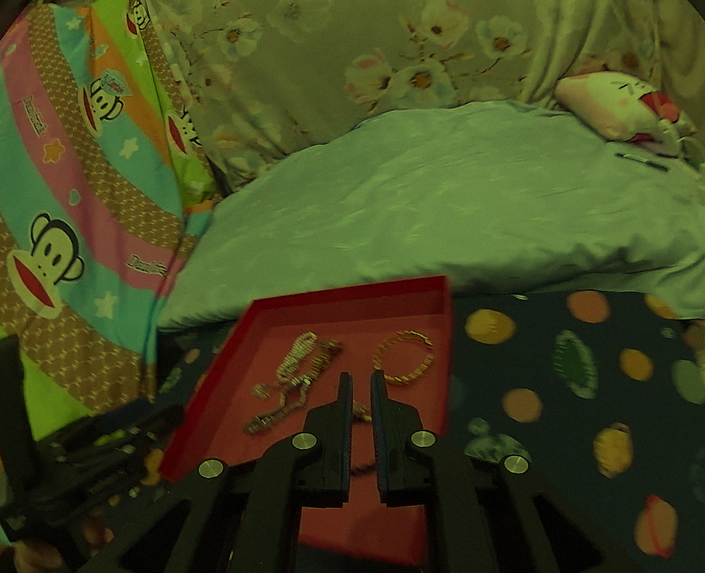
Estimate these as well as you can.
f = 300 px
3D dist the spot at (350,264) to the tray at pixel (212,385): 0.22 meters
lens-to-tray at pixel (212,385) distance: 0.29 meters
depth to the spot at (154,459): 0.27 meters
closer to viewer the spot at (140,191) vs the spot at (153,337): The spot at (153,337)
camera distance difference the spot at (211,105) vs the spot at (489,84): 0.14 meters
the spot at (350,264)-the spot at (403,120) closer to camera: The spot at (350,264)
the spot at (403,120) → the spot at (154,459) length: 1.05 meters
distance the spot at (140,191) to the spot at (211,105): 0.51 meters
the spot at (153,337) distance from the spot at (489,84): 1.15 meters
